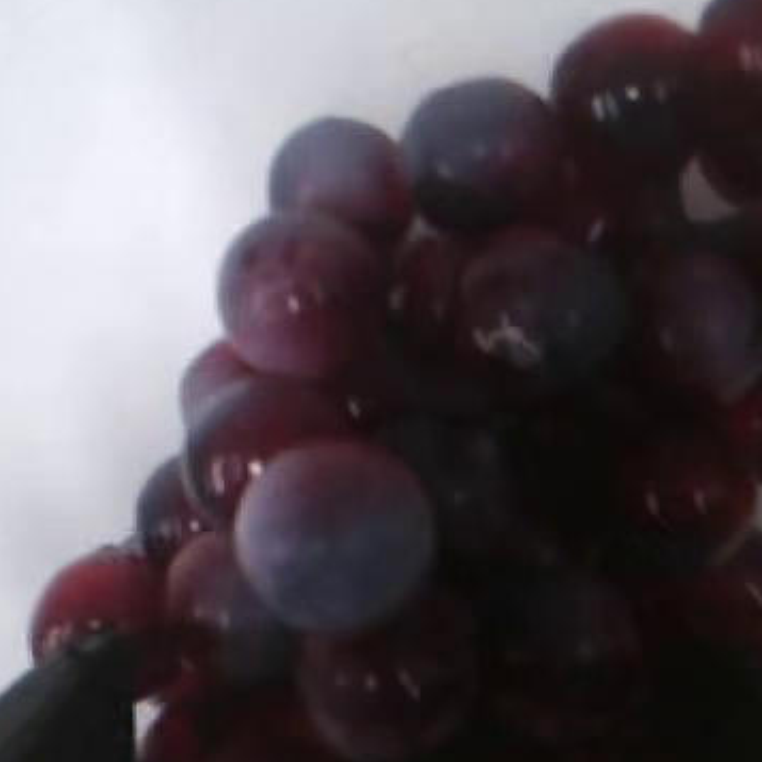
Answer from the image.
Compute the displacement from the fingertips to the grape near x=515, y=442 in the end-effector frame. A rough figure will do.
0.01m right, 0.03m up, 0.01m forward.

